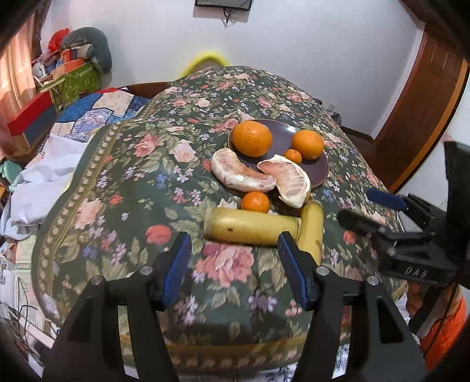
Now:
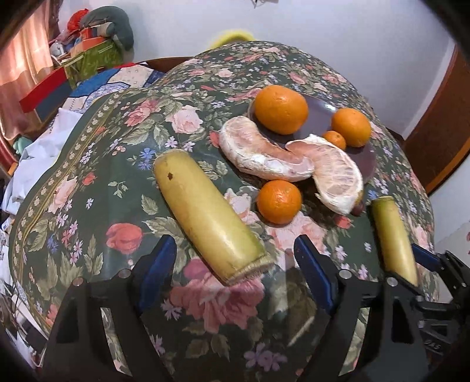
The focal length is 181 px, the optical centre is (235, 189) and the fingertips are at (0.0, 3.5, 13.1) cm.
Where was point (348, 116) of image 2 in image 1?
[304, 137]
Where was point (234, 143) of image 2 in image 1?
[222, 168]
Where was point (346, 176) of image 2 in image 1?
[299, 183]
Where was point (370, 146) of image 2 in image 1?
[325, 156]
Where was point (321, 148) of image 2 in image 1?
[282, 165]
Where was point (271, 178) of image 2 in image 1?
[248, 191]
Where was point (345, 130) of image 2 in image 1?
[302, 147]
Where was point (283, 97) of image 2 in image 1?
[253, 131]
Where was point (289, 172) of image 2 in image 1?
[259, 186]
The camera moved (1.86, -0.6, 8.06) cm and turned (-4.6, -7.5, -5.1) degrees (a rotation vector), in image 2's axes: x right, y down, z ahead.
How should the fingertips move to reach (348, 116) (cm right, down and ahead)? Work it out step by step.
In image 1: (304, 137)
Lens distortion: too large to triangulate
Estimated depth ≈ 19.4 cm
Right of the camera ≈ 15.1 cm
Down from the camera ≈ -9.8 cm
From the fingertips = (right, down, depth) - fingertips = (15.1, -9.8, 19.4) - (0.0, 3.5, 13.1) = (15.1, -13.3, 6.3) cm
Is that point where the fingertips would close? no
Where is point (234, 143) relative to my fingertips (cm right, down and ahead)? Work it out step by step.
In image 1: (222, 168)
Lens distortion: small
With the camera's turn undone = (222, 168) rotated by (4.6, 7.5, 5.1) degrees = (248, 153)
Disparity in x = 248 - 234 = 14 px
Pixels from centre = 248 - 235 = 13 px
Depth = (focal length * move right - pixels from centre * move ahead) / disparity = (181 * 1.86 - 13 * 8.06) / 14 = (336.66 - 104.78) / 14 = 231.88 / 14 = 16.6 cm
Right of the camera = (x - centre x) * depth / focal length = (234 - 235) * 16.6 / 181 = -0.1 cm
Down from the camera = (y - centre y) * depth / focal length = (143 - 189) * 16.6 / 181 = -4.2 cm
From the fingertips = (right, down, depth) - fingertips = (-0.1, -4.2, 16.6) - (0.0, 3.5, 13.1) = (-0.1, -7.7, 3.5) cm
Is that point where the fingertips would close? no
